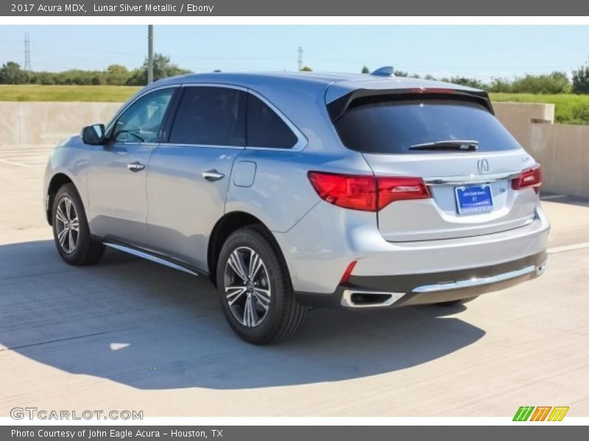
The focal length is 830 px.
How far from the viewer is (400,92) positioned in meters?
5.21

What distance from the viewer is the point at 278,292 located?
5.12 m

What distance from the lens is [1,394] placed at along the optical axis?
4.57 m

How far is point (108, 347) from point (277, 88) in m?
2.02

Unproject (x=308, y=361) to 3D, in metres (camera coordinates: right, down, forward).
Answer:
(0.09, 0.88, 5.17)

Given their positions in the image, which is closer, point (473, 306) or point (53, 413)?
point (53, 413)

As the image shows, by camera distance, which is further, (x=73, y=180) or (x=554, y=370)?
(x=73, y=180)

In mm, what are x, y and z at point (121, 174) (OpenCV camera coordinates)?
(-1397, -371, 6688)

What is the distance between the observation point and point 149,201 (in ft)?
20.9

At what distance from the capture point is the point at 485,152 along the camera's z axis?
5273mm

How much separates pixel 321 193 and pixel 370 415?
1.30 meters

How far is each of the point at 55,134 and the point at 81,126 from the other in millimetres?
701

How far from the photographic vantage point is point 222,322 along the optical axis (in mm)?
5961

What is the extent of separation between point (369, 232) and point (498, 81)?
3644cm

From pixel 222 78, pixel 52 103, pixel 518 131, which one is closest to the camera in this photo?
pixel 222 78

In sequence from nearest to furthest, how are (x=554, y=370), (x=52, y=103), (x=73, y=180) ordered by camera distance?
(x=554, y=370) < (x=73, y=180) < (x=52, y=103)

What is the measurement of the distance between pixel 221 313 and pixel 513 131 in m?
10.7

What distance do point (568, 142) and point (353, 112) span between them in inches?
393

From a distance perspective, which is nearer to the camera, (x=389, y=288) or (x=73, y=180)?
(x=389, y=288)

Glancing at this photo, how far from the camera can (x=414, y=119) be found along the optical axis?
5172mm

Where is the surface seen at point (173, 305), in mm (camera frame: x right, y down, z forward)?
(-929, 652, 6367)

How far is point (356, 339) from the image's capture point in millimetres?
5645

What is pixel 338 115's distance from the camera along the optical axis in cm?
506
